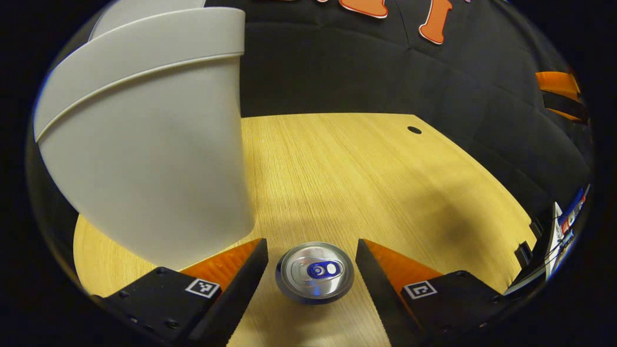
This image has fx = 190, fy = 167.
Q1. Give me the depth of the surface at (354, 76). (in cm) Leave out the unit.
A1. 51

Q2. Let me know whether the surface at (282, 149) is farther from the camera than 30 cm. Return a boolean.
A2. True

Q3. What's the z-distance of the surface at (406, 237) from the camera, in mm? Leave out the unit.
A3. 275

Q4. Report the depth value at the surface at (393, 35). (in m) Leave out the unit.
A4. 0.39

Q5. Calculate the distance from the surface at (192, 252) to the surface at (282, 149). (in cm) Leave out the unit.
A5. 32

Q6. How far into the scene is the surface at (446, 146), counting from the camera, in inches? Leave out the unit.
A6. 21

